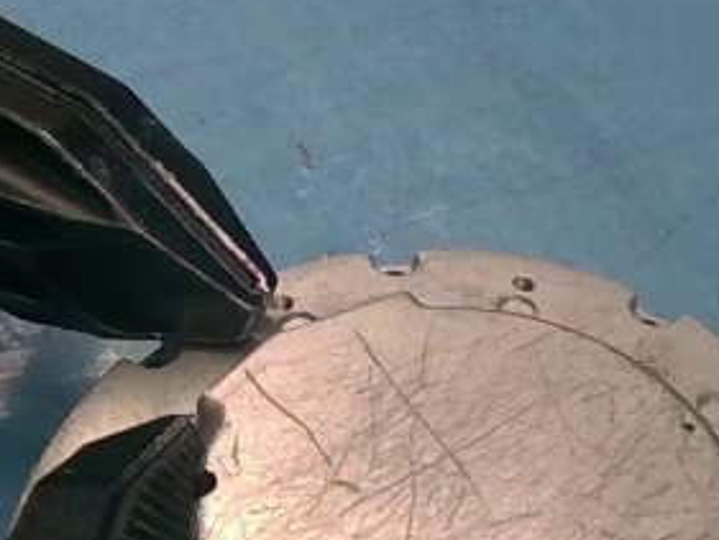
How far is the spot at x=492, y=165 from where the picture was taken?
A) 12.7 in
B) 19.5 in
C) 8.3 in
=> C)
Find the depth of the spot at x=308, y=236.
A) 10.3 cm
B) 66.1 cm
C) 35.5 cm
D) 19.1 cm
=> D)
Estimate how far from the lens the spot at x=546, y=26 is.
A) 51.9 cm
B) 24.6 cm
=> B)
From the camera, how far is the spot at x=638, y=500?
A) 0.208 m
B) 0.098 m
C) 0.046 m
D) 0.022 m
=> B)
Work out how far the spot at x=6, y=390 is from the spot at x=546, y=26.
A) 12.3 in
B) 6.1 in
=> B)
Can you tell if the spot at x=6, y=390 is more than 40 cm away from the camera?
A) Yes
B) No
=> B)
